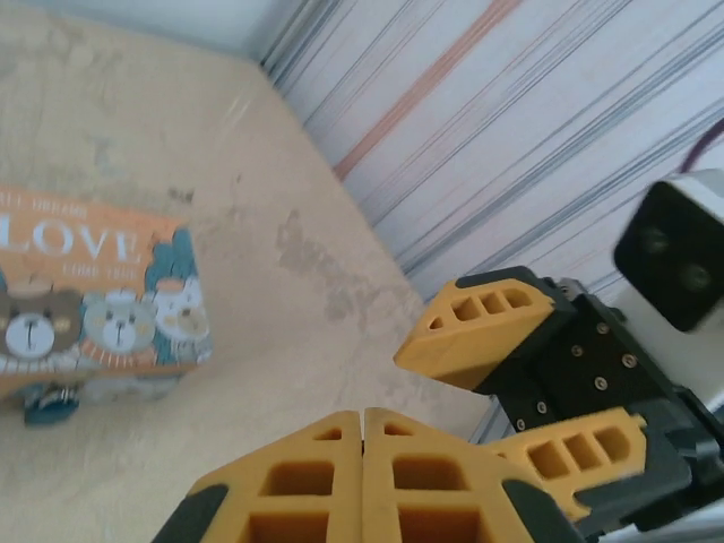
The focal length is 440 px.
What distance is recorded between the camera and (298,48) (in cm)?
82.0

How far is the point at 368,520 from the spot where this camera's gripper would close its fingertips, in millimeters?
39

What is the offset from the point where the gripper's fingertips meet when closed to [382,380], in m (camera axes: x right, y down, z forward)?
(0.031, 0.103, 0.449)

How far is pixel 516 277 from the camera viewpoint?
18.4cm

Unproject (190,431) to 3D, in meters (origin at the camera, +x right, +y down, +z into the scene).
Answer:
(-0.134, 0.130, 0.351)

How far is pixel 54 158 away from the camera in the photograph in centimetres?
40.3

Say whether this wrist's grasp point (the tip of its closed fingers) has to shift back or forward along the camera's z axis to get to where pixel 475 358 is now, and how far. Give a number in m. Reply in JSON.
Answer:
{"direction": "forward", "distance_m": 0.089}

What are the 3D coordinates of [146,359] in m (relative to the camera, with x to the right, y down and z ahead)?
(-0.136, 0.058, 0.283)

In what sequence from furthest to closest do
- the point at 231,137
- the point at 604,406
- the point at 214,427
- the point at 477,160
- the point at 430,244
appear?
the point at 430,244 → the point at 477,160 → the point at 231,137 → the point at 214,427 → the point at 604,406

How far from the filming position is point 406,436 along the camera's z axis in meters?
0.079

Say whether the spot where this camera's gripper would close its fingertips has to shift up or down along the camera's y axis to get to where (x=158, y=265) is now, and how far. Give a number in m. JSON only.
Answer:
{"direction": "up", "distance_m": 0.037}

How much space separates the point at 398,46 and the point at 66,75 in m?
0.486

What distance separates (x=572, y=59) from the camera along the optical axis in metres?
0.606

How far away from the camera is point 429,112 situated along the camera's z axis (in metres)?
0.721

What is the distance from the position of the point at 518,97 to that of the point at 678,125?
0.679 ft

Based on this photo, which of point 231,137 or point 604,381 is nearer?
point 604,381

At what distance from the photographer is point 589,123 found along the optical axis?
2.004 feet

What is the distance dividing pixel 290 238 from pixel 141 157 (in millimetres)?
195

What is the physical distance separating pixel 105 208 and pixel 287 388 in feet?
0.762

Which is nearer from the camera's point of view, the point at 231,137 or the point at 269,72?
the point at 231,137

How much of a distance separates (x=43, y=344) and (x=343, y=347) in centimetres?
32.8

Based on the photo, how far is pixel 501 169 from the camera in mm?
682

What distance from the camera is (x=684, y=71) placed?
549mm

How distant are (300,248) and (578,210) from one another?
0.407 metres

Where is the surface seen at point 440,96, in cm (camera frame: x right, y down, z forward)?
(13.4, -27.6, 70.6)

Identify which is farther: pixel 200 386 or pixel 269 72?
pixel 269 72

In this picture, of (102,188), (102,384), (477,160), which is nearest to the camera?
(102,384)
